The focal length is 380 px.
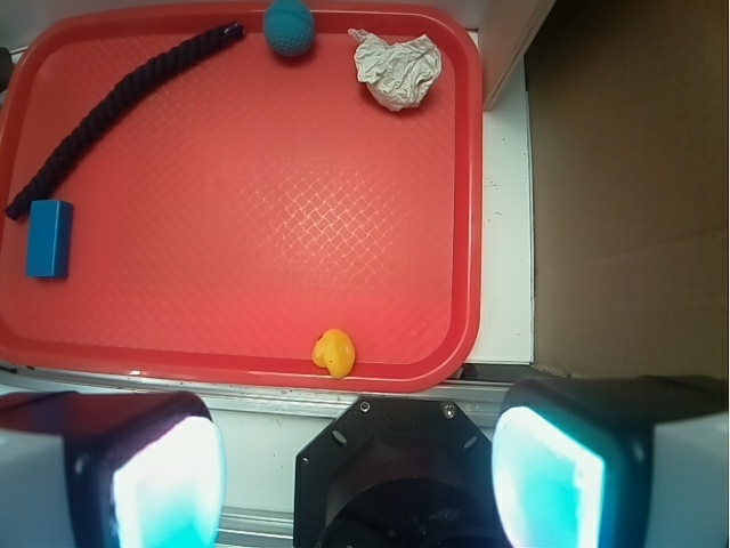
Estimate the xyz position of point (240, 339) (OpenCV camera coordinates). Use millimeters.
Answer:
(-84, 47, 296)

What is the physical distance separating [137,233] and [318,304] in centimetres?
15.9

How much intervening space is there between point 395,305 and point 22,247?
0.326 metres

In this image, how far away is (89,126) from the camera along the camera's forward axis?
0.305 m

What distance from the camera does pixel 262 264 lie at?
0.302m

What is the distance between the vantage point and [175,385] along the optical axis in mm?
290

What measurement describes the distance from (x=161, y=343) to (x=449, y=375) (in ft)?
0.743

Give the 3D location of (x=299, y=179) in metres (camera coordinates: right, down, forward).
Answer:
(-0.039, -0.082, 0.308)

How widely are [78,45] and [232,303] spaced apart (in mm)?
295

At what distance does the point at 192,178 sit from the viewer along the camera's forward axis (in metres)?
0.305

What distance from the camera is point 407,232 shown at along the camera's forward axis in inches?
12.12

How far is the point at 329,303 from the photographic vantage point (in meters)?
0.300

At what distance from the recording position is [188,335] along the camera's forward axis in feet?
0.971

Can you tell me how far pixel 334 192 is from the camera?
30.9cm

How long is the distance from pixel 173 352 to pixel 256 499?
5.28 inches

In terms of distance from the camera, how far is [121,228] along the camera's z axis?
0.990 ft

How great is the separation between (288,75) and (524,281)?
0.263 meters

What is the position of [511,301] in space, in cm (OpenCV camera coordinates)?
(13.4, 1.8, 30.3)
